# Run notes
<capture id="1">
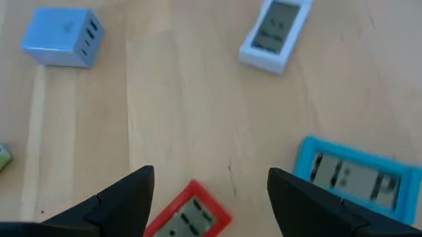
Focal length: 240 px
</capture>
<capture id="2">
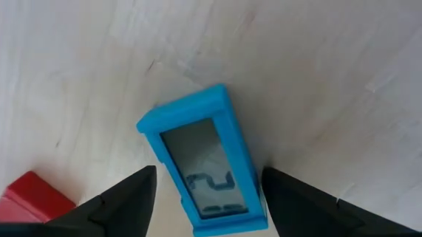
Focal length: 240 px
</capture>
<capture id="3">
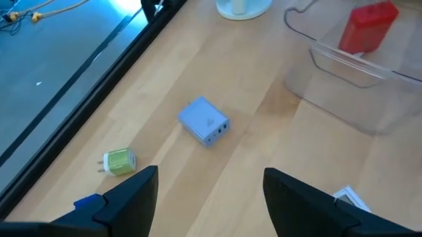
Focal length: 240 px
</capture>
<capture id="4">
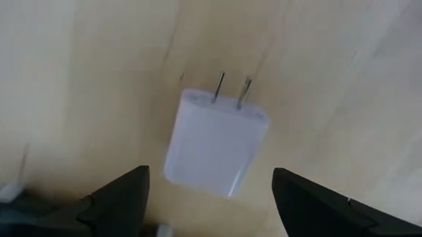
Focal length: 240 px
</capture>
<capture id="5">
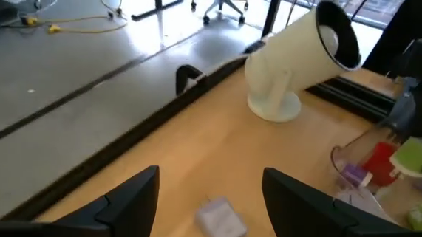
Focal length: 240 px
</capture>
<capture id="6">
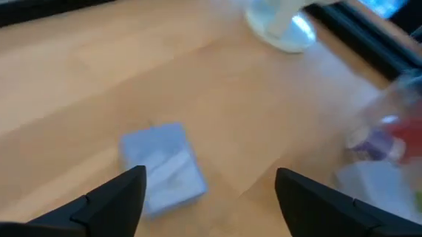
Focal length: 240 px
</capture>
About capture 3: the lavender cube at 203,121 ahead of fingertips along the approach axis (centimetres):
21
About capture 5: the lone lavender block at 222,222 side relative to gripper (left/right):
right
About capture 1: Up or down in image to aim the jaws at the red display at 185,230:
down
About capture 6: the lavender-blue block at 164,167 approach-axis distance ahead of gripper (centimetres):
4
